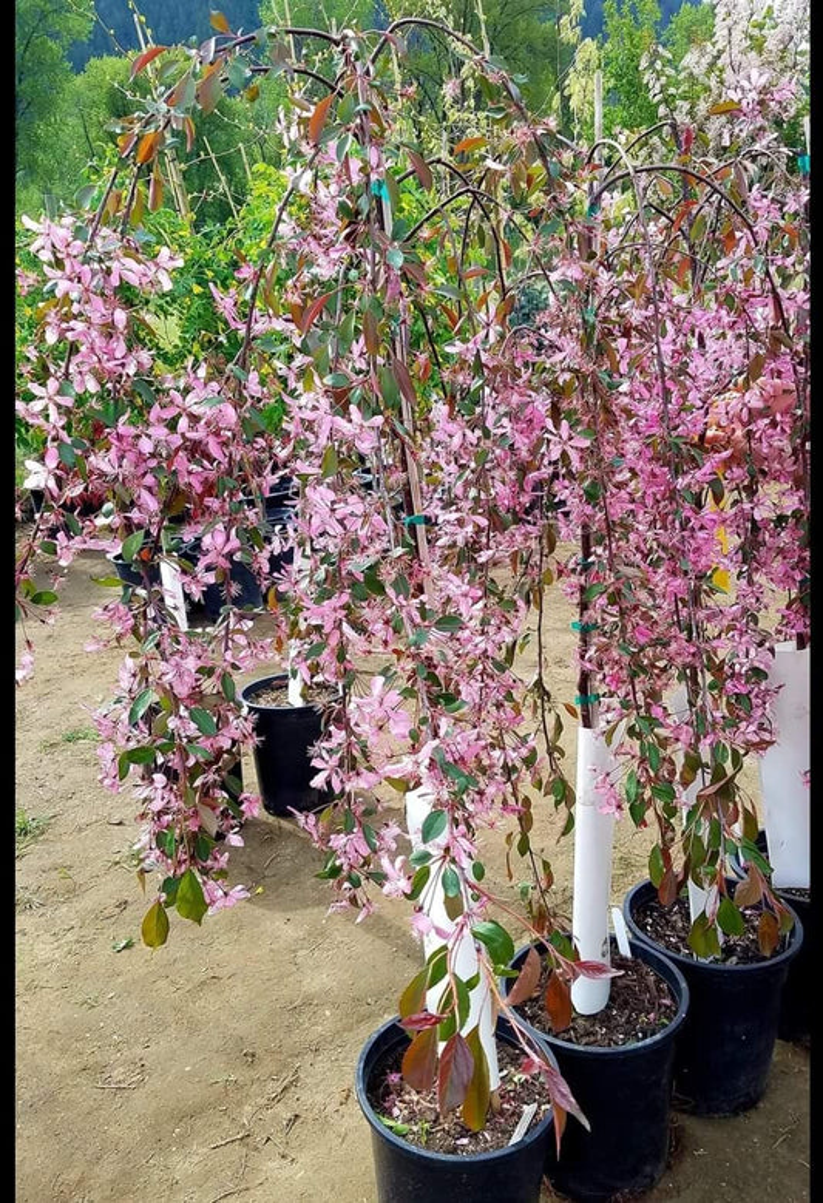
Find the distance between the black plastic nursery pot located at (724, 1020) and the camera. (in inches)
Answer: 92.0in
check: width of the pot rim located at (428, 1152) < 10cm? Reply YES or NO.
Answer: NO
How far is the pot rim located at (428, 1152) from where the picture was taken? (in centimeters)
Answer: 197.0cm
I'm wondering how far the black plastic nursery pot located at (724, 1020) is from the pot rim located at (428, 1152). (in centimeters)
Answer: 61.2cm
